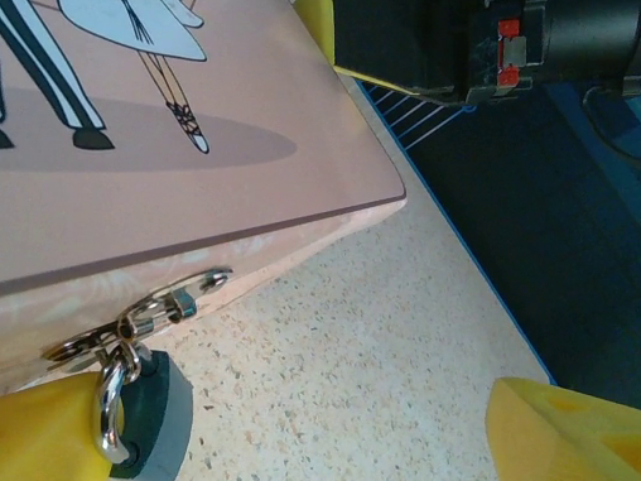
Question: Point to the padlock, then give the depth in m. (Use 'not visible' if it's out of view.)
Answer: (157, 418), 0.09 m

Question: Find a metal clasp. Give the pixel, then the depth in m. (Use 'not visible' if it's out of view.)
Answer: (163, 304), 0.08 m

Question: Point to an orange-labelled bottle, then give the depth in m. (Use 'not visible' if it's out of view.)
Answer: not visible

Question: Give me the depth of point (212, 51). No need to be exact.
Answer: 0.12 m

Question: Which is closer to the camera if you compare point (64, 359) and point (239, 65)?
Answer: point (64, 359)

